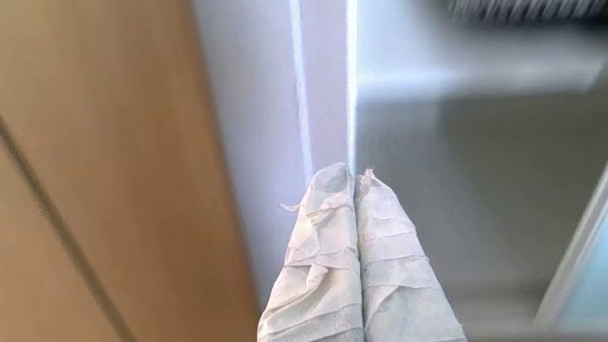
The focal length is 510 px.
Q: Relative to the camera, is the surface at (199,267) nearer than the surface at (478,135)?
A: Yep
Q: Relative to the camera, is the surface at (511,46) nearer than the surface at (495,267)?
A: Yep
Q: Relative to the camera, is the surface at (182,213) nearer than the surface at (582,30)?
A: Yep
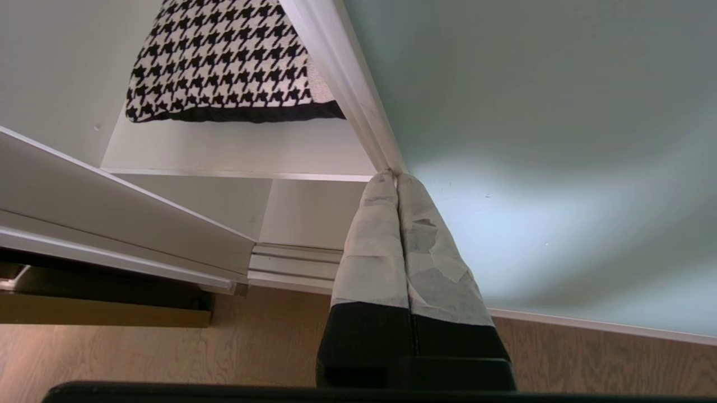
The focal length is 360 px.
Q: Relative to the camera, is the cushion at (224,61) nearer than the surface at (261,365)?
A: Yep
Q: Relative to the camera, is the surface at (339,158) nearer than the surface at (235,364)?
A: Yep
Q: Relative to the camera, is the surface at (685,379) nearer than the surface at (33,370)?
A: Yep
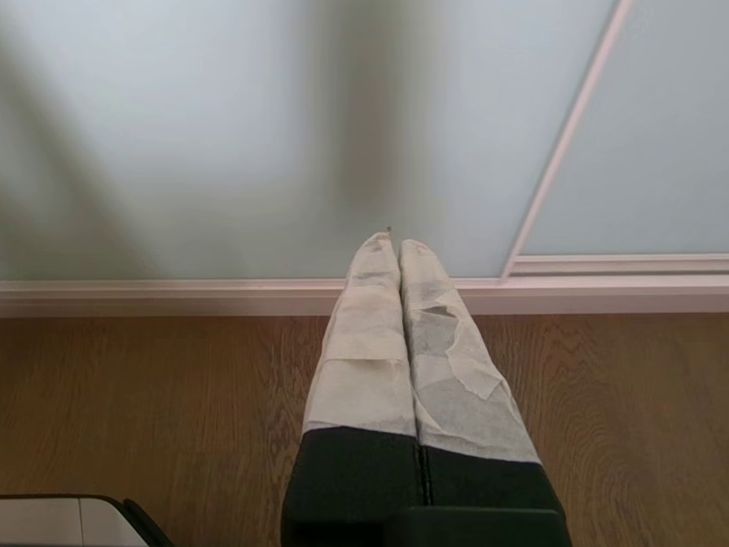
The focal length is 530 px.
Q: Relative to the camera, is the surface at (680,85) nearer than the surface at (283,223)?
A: Yep
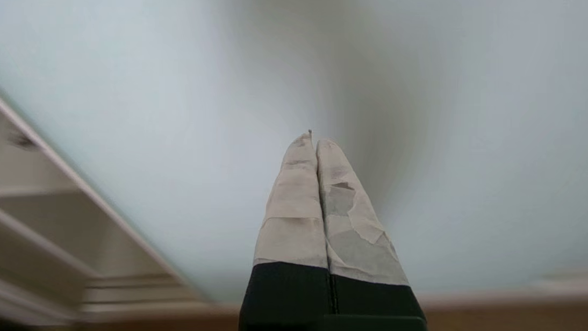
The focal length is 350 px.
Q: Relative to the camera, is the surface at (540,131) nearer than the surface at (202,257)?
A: Yep
